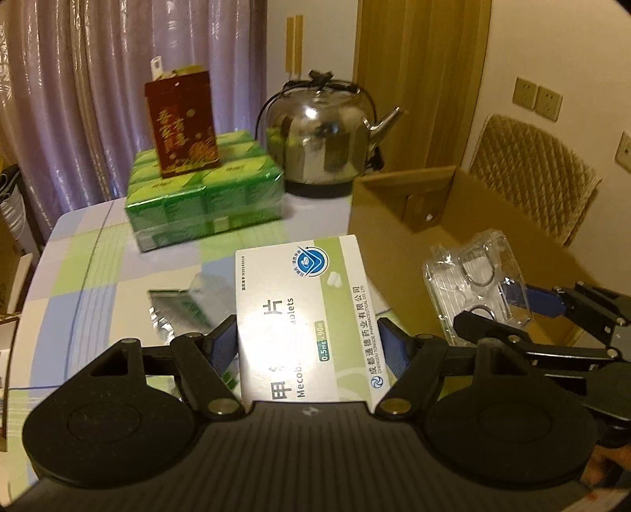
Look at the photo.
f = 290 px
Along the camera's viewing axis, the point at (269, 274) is fifteen centimetres out.
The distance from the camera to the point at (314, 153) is fifty-four centimetres.
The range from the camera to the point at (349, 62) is sixty centimetres.
